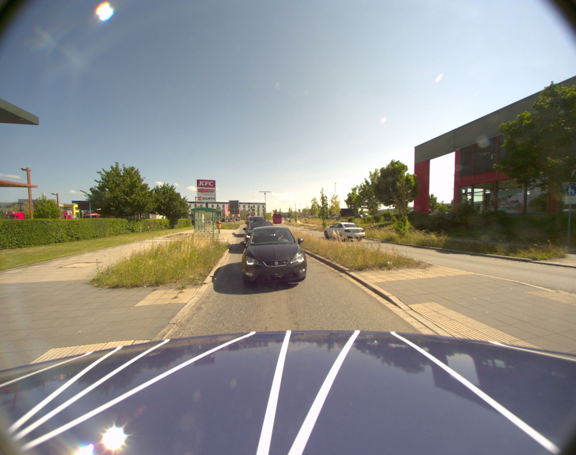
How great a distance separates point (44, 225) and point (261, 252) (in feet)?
44.4

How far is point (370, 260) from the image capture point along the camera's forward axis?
6.83 m

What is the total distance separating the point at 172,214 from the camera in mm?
28355

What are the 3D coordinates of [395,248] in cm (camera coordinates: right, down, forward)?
(656, 116, 1247)

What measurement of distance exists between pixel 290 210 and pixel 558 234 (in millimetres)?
48910

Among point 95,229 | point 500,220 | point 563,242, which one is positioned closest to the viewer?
point 563,242

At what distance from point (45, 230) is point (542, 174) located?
31.3 m

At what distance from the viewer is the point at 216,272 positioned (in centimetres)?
675

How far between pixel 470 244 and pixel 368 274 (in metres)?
9.76

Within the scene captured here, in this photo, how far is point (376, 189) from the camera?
24.2 meters

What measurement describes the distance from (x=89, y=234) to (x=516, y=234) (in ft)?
95.9

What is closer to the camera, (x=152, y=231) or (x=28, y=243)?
(x=28, y=243)

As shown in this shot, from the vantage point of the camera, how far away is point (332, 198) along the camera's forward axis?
4364cm

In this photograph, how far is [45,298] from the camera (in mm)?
4420

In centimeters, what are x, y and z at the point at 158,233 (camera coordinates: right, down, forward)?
(-1361, 36, 2105)

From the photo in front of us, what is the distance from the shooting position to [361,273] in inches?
233

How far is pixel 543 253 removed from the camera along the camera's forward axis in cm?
823

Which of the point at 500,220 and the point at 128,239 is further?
the point at 500,220

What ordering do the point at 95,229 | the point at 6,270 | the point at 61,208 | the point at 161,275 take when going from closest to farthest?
the point at 161,275 → the point at 6,270 → the point at 95,229 → the point at 61,208

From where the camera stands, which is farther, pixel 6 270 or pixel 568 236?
pixel 568 236

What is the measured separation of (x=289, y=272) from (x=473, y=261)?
8519 mm

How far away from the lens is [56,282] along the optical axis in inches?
218

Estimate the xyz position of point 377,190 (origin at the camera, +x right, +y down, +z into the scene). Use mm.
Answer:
(10546, -4692, 24166)
